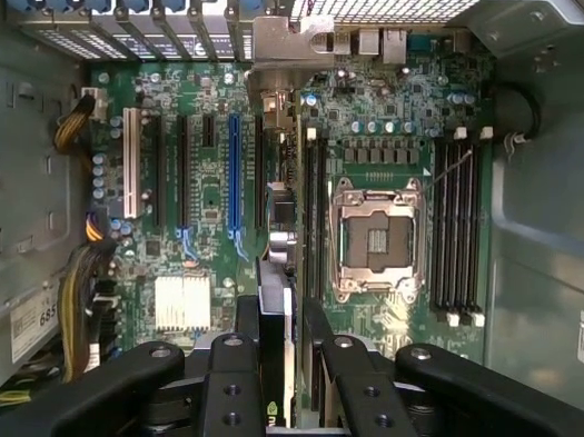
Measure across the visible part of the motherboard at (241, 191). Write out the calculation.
Physical span ~ 31.8 cm
Opposite edges: (92, 188), (489, 198)
Span in pixels = sqrt((489 - 92)**2 + (198 - 188)**2) = 397 px
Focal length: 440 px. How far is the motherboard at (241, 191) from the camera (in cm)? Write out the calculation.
Distance from the camera = focal length * physical span / span in pixels = 440 * 31.8 / 397 = 35.2 cm
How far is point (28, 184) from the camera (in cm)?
27.2
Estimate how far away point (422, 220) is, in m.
0.352
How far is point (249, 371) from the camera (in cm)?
9.6
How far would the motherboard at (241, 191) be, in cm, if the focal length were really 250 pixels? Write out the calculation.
Distance from the camera = focal length * physical span / span in pixels = 250 * 31.8 / 397 = 20.0 cm
